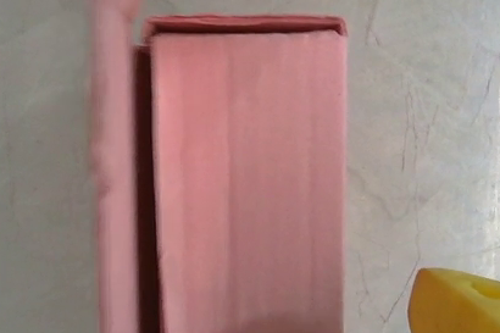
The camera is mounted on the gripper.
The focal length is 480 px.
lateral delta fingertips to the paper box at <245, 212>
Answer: right: 0.4 inches
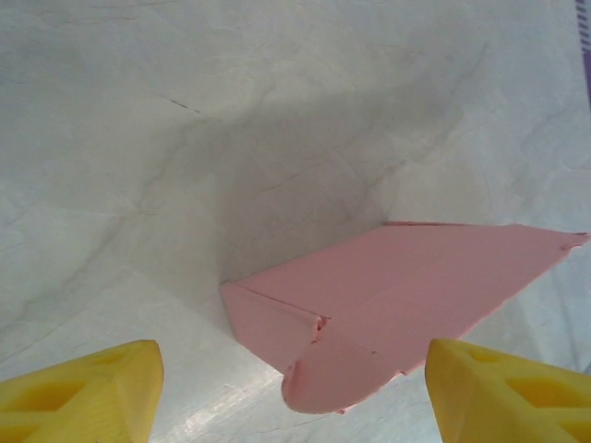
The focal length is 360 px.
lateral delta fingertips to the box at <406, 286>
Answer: right: 2.1 inches
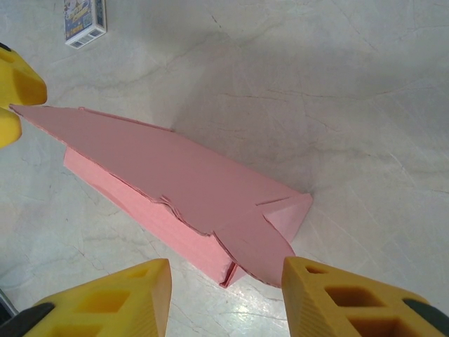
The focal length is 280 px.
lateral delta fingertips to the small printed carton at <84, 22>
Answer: left: 6.7 inches
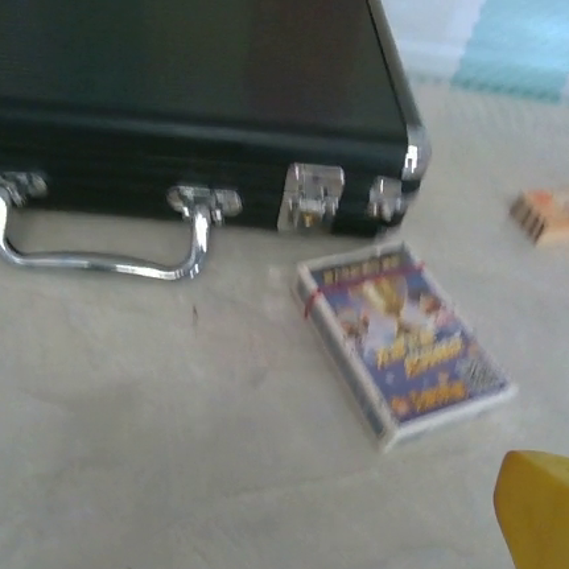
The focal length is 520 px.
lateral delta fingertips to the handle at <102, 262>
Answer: left: 2.4 inches
